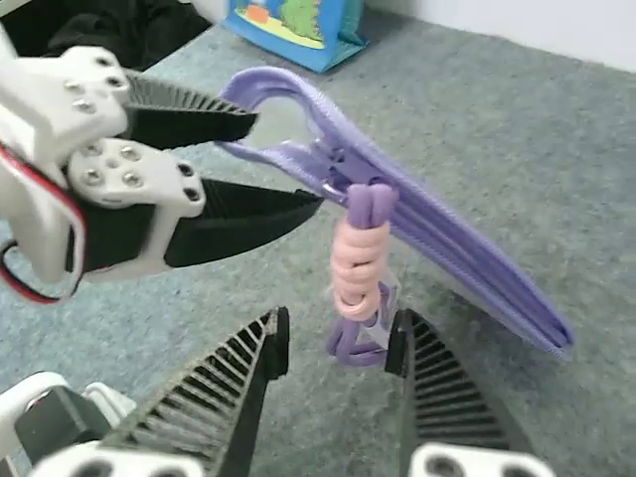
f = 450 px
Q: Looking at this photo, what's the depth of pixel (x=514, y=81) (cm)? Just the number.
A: 45.0
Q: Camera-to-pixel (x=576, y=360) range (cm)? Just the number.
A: 27.8
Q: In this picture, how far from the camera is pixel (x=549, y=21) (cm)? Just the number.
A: 45.1
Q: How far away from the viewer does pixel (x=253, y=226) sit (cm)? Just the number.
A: 16.4
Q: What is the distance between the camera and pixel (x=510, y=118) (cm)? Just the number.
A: 42.0
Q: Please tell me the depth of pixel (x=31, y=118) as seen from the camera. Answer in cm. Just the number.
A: 12.1
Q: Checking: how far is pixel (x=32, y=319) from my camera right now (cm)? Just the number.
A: 38.9
